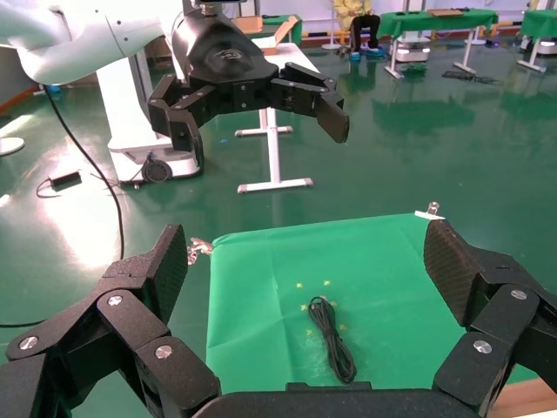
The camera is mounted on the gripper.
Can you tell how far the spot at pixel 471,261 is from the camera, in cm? 11.6 cm or so.
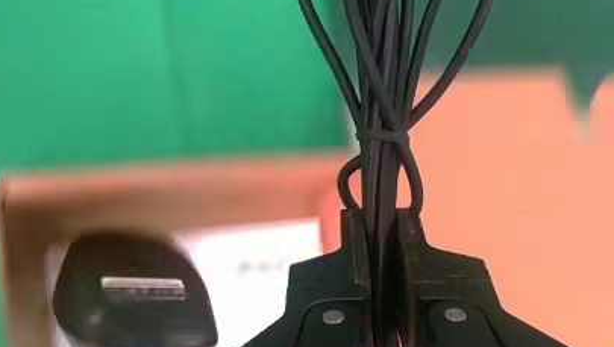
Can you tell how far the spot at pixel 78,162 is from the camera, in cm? 34.2 cm or so.
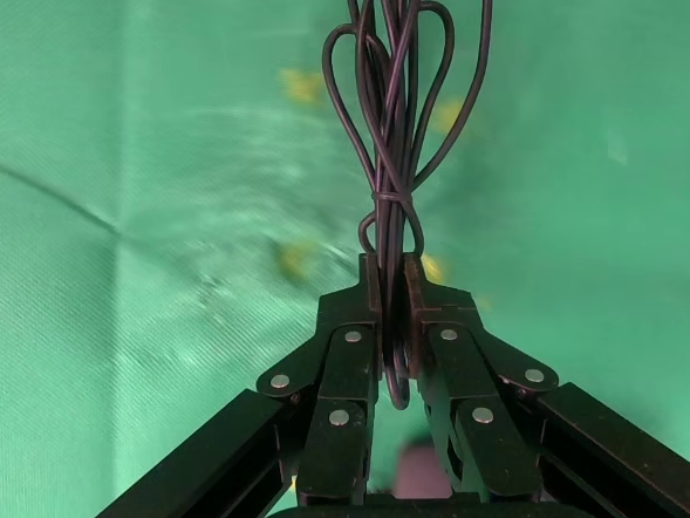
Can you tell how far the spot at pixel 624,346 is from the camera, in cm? 21.5 cm or so.
